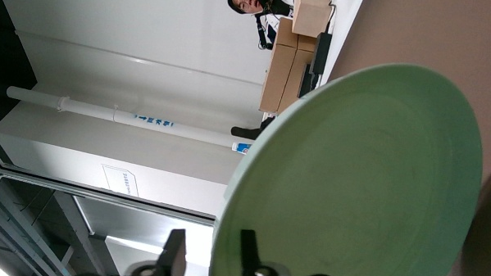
> Please check if the fingers are aligned to the green plate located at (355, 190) within 0.048 metres.
no
